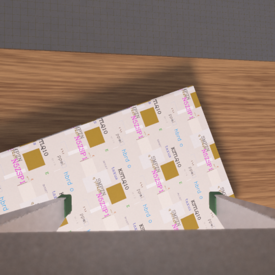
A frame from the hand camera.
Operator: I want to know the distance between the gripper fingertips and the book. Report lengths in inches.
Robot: 2.6
